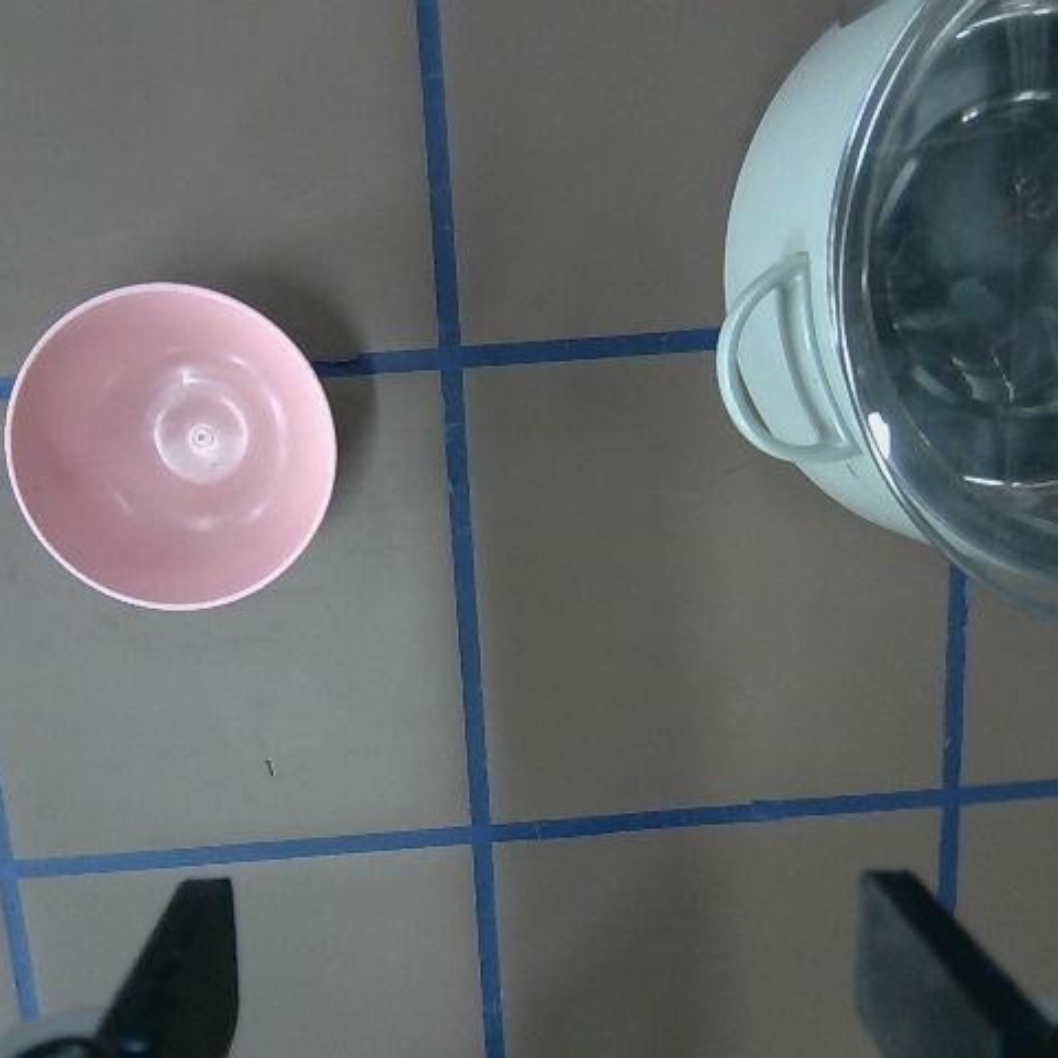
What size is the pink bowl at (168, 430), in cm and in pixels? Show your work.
Real span: about 13.4 cm
Opposite edges: (5, 447), (333, 447)
Span in the image = 333 - 5 = 328 px
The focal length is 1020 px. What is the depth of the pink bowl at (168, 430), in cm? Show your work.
Distance = focal length * real span / span in the image = 1020 * 13.4 / 328 = 41.7 cm
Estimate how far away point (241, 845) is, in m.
0.514
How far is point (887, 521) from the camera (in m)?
0.423
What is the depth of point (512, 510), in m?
0.482
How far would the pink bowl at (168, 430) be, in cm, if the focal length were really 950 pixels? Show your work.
Distance = focal length * real span / span in the image = 950 * 13.4 / 328 = 38.8 cm
